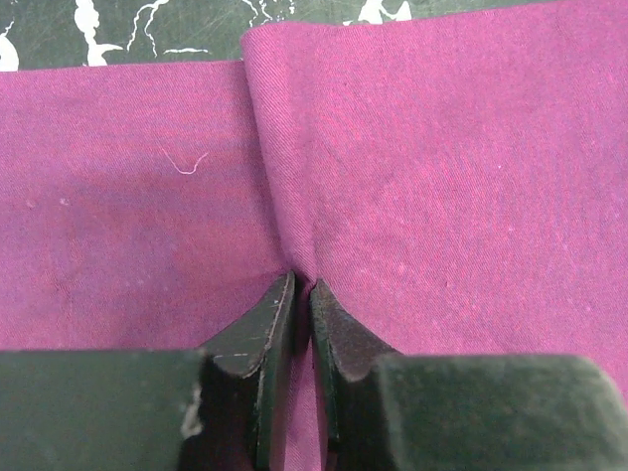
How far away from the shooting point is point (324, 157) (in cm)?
14.4

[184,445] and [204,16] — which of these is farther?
[204,16]

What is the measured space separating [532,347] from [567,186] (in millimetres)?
64

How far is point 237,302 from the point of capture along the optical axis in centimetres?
14.5

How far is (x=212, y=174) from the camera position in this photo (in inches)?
5.54

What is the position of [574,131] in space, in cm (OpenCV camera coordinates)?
(9.8, -3.9, 14.7)

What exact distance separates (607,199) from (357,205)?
0.318 feet

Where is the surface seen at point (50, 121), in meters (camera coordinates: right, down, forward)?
(-0.094, -0.040, 0.135)

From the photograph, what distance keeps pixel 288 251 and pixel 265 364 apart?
2.87 inches

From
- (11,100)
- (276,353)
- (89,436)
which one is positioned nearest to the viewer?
(89,436)

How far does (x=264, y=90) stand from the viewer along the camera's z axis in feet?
0.438

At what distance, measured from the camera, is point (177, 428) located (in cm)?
3.1

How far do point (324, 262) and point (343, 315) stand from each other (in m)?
0.044

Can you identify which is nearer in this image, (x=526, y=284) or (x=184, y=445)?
(x=184, y=445)

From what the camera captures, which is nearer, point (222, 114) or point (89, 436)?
point (89, 436)

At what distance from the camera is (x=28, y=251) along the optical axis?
0.137 metres

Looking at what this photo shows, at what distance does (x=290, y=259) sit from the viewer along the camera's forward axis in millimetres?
142

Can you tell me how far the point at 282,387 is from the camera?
100mm

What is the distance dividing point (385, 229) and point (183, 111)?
0.279 feet

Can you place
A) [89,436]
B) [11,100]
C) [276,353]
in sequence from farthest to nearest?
[11,100], [276,353], [89,436]

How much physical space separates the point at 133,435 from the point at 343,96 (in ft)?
0.442

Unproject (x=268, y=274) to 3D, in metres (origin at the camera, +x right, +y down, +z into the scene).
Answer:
(-0.017, 0.015, 0.145)

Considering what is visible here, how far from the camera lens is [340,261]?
0.145 metres
